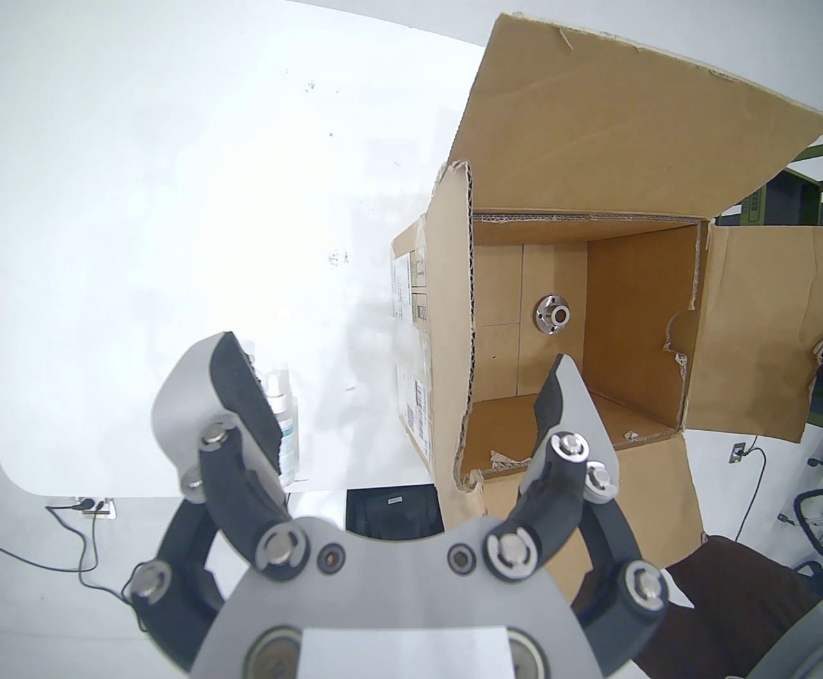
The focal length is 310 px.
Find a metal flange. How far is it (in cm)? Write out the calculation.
Location: (551, 315)
Opposite edges: (536, 327), (565, 302)
Apparent size = √((565 - 536)² + (327 - 302)²) = 38 px
Physical size ≈ 5.4 cm
Depth = focal length · physical size / apparent size = 310 · 5.4 / 38 = 44.1 cm
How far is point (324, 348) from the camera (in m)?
0.391
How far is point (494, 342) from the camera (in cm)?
45.4
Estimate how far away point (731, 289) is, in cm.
31.2
